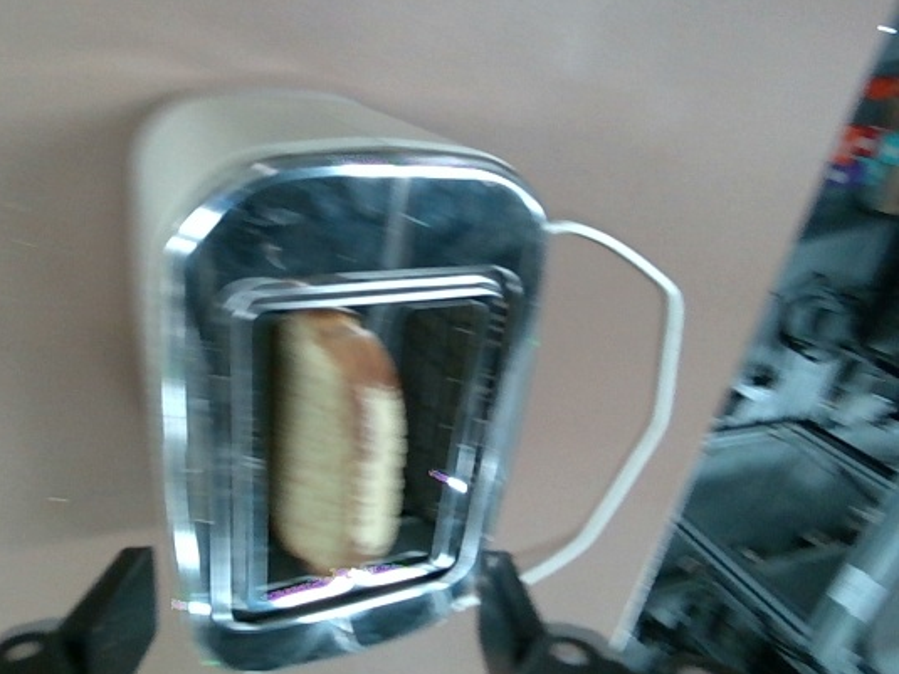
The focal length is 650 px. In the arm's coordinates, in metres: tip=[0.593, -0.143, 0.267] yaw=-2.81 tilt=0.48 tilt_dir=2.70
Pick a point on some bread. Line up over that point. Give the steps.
Bread: pixel (340, 414)
Spot straight below the gripper: (246, 400)
Error right in the image ≈ 0.026 m
Error up in the image ≈ 0.005 m (measured in the arm's xy plane; from this camera angle, the point appears below the landing spot)
Image right, in the arm's axes = (cos(yaw), sin(yaw)) = (cos(-2.81), sin(-2.81)) = (-0.946, -0.326)
Image up, in the arm's axes = (-sin(yaw), cos(yaw)) = (0.326, -0.946)
Move = error right × image right + error up × image up = 0.026 × (-0.946, -0.326) + 0.005 × (0.326, -0.946) = (-0.023, -0.013) m
Goal = tip + move = (0.593, -0.143) + (-0.023, -0.013) = (0.570, -0.156) m
Distance to move = √((-0.023)² + (-0.013)²) = 0.026 m
Already lined up (within 0.02 m)? 0.026 ≥ 0.02, so no
